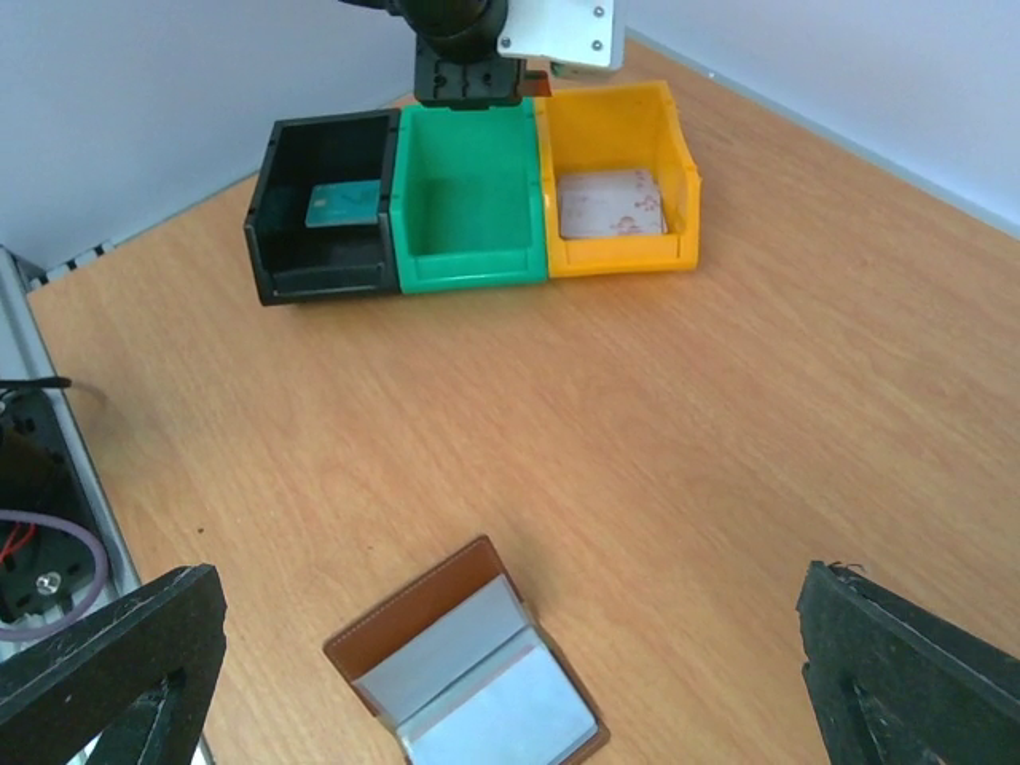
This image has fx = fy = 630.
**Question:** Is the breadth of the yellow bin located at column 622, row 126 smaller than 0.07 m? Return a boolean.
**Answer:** False

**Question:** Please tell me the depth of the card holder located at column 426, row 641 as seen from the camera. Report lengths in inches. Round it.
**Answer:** 13 in.

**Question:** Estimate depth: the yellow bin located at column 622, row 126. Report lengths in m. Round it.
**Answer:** 0.57 m.

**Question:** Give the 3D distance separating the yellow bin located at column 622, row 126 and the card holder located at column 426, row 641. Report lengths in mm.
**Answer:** 466 mm.

